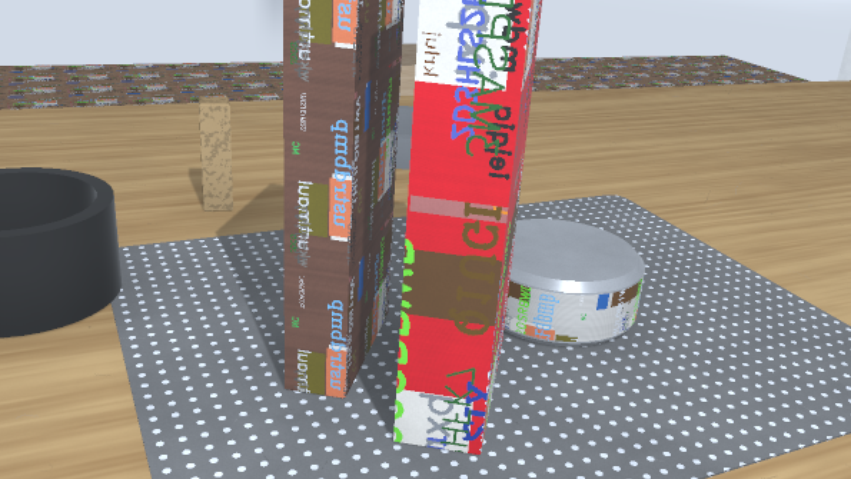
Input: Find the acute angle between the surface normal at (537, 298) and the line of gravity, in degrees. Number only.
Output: 90
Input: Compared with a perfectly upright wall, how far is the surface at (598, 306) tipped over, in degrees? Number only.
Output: 0
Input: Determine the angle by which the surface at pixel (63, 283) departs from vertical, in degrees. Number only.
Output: 0
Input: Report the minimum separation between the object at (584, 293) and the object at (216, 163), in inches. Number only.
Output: 7
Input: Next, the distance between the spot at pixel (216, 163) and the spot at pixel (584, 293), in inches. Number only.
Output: 10
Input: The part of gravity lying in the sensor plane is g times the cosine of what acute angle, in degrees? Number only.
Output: 23
